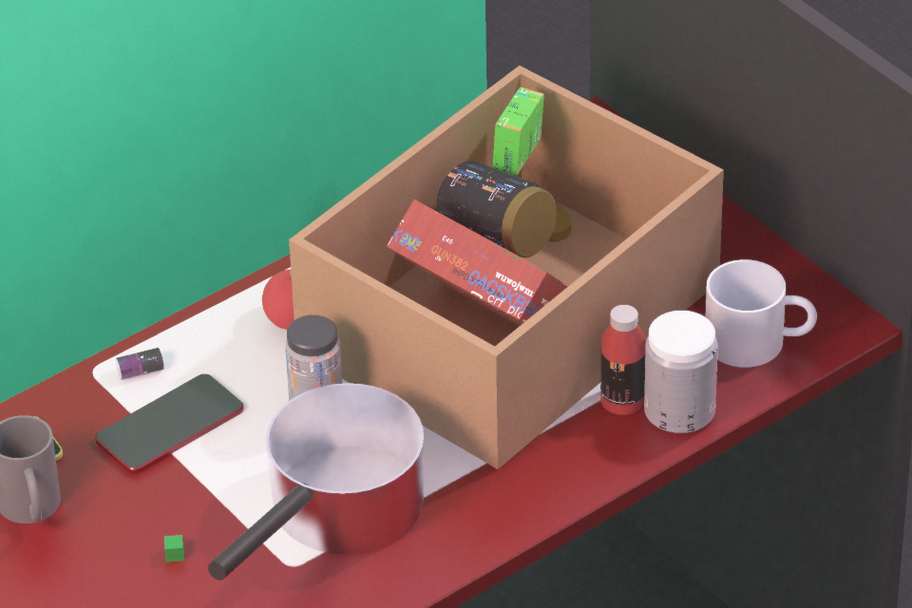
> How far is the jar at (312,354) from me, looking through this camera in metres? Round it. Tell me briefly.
Approximately 4.1 m.
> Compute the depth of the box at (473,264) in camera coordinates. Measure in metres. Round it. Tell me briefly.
About 4.1 m.
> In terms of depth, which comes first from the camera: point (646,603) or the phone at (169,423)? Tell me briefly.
The phone at (169,423) is nearer the lens.
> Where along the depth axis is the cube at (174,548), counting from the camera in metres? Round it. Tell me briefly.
Somewhere near 4.0 m.
